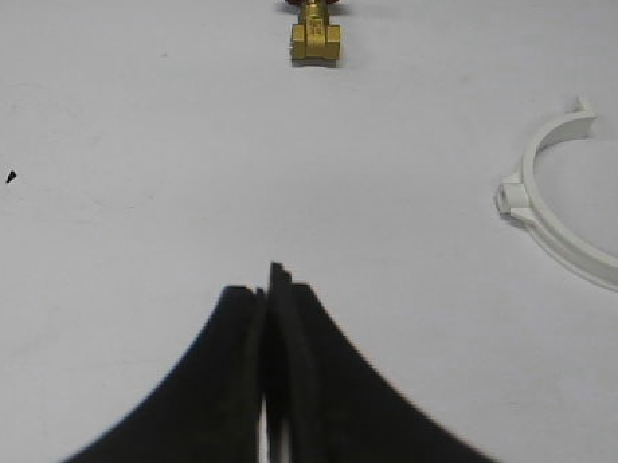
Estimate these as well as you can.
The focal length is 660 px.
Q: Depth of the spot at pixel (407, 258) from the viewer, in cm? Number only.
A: 38.2
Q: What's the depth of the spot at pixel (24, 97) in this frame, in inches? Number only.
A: 16.5
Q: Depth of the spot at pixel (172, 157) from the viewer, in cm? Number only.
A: 40.4
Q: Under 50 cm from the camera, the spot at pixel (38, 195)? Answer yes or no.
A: yes
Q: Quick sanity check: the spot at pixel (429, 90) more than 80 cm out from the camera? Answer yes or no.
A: no
